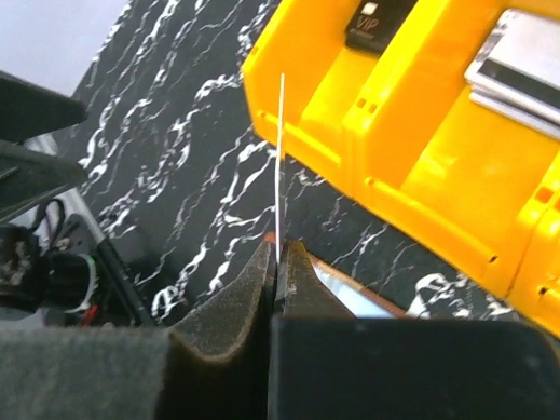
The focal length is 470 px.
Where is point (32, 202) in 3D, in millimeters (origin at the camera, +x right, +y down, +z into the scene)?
(-140, -4, 271)

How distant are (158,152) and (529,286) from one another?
41.1cm

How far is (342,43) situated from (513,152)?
6.95 inches

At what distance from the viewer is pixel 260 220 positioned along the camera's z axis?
0.421m

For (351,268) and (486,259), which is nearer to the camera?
(486,259)

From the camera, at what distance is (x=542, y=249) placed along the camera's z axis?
0.713 feet

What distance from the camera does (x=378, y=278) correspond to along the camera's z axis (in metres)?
0.342

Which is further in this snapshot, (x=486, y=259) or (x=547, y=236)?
(x=486, y=259)

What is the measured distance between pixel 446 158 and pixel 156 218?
1.022ft

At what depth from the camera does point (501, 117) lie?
310 millimetres

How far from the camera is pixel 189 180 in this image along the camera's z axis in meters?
0.489

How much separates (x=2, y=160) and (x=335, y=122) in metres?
0.242

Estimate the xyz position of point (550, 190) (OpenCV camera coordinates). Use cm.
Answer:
(12.9, -0.9, 21.4)

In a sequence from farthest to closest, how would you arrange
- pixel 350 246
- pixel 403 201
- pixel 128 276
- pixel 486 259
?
pixel 128 276 > pixel 350 246 > pixel 403 201 > pixel 486 259

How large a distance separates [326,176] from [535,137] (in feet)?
0.474

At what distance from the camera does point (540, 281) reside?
230mm

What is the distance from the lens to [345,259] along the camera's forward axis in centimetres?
36.1

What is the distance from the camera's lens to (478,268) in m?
0.265

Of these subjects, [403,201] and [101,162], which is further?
[101,162]

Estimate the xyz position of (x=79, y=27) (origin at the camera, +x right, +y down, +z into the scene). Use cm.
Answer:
(-28.2, -25.7, 66.2)

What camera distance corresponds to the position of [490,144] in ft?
1.019

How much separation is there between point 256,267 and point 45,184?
0.202 metres

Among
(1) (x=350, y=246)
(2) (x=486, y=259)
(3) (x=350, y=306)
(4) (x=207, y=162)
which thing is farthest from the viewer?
(4) (x=207, y=162)
